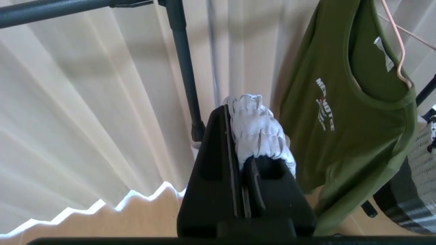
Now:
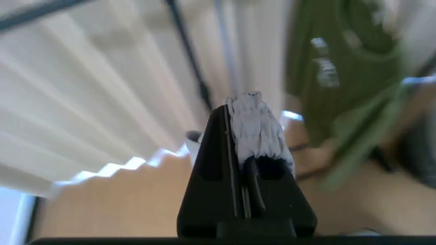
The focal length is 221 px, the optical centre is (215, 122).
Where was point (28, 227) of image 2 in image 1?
out of view
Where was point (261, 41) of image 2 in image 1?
[252, 80]
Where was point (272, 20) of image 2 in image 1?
[266, 59]
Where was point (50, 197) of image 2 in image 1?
out of view
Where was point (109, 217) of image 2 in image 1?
out of view
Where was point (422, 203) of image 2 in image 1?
out of view
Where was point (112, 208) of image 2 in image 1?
out of view
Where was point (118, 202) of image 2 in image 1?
out of view
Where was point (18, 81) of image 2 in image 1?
out of view
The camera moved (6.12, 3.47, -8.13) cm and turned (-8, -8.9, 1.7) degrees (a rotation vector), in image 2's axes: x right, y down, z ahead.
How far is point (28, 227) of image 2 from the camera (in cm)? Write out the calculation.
Same point in image 1: out of view, so can't triangulate
Depth ≈ 135.3 cm
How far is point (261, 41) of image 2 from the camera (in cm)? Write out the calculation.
Same point in image 1: (252, 80)
Lens distortion: small
Without the rotation = (252, 80) rotated by (8, 8.9, -1.7) degrees = (289, 43)
Shift in x = 289 - 261 = 28 px
Pixels from centre = 289 - 215 = 74 px
Depth = (focal length × move right - pixels from centre × move ahead) / shift = (221 × 6.12 - 74 × (-8.13)) / 28 = (1352.52 - (-601.62)) / 28 = 1954.14 / 28 = 69.8 cm
